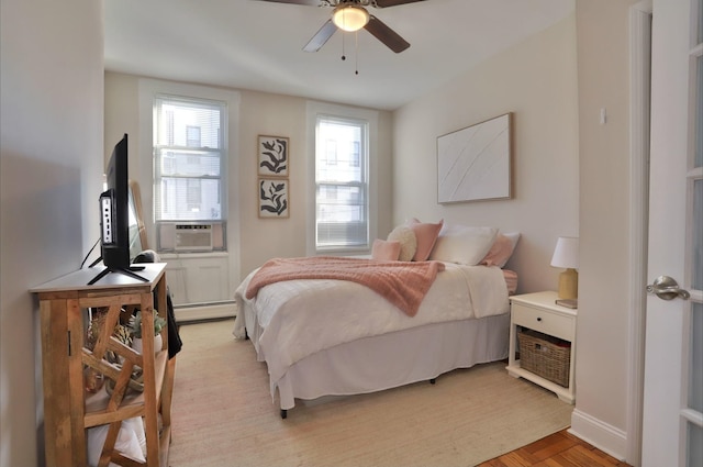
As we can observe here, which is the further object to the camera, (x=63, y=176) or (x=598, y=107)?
(x=598, y=107)

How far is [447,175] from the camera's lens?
3.88 m

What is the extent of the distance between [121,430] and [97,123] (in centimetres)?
181

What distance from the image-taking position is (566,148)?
8.76 feet

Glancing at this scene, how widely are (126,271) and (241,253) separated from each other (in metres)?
2.84

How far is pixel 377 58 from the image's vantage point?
3371mm

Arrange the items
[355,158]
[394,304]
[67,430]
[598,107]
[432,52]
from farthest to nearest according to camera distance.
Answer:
[355,158] → [432,52] → [394,304] → [598,107] → [67,430]

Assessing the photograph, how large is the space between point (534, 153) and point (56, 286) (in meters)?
3.31

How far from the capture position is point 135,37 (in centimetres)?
296

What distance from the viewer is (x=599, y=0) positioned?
1679 millimetres

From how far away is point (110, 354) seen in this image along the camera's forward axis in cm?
140

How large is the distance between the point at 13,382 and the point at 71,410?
8.1 inches

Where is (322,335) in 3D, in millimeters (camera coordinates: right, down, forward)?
(-177, 623, 2023)

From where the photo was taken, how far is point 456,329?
8.27 feet

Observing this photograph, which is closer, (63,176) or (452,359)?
(63,176)

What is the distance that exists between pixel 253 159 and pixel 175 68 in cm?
125

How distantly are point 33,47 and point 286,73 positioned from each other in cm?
278

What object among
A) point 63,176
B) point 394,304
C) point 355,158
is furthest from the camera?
point 355,158

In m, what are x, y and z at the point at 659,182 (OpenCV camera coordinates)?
(1.14, -0.19, 1.22)

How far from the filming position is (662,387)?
3.92 feet

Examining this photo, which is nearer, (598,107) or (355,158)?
(598,107)

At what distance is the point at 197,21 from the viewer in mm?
2713

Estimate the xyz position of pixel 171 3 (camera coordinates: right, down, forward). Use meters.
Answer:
(-1.35, -1.73, 2.50)
